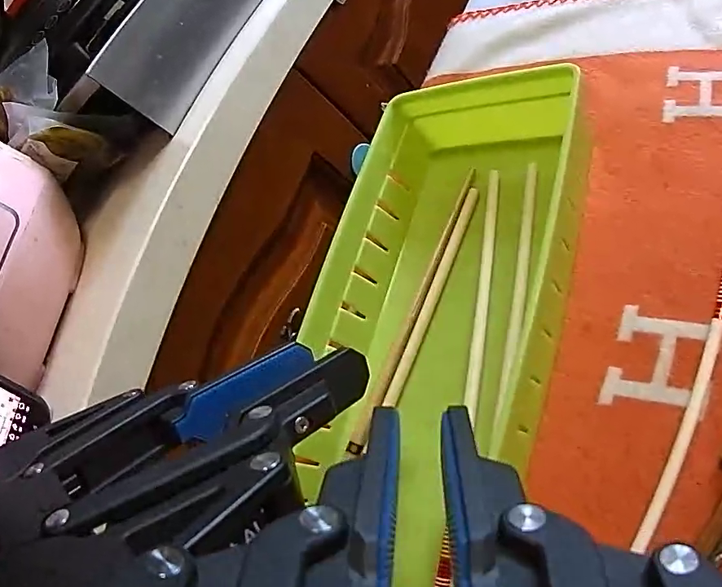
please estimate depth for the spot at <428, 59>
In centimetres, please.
Approximately 52.2 centimetres
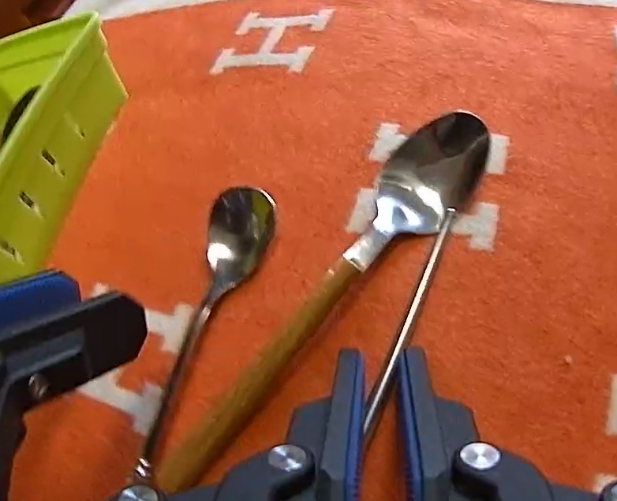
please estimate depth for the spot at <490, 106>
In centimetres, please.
Approximately 15.7 centimetres
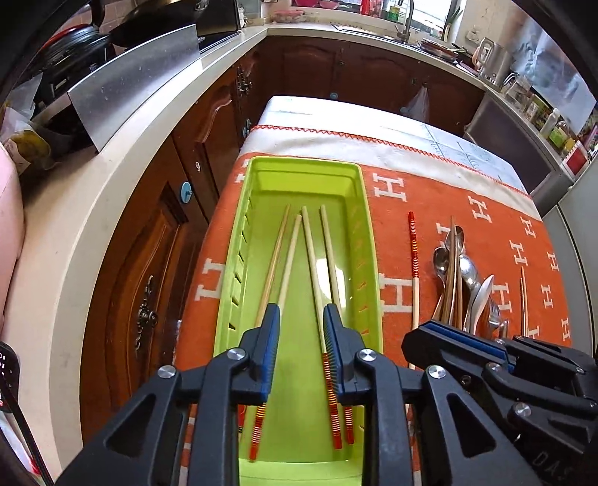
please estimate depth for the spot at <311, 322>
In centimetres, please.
Approximately 19.3 centimetres
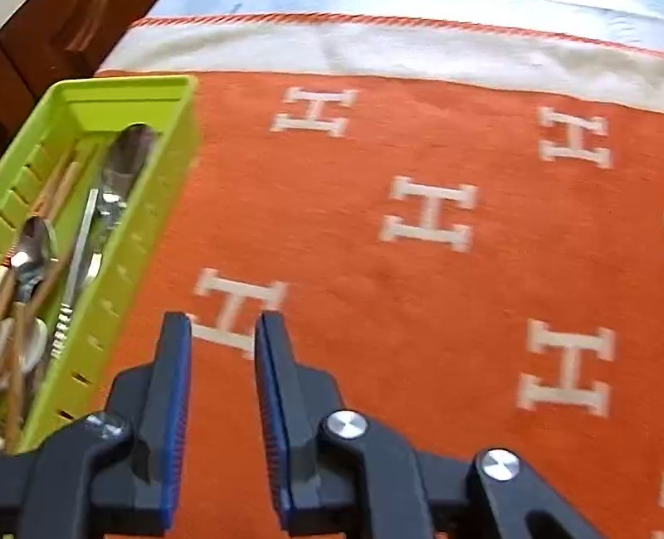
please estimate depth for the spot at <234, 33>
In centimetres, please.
Approximately 37.5 centimetres
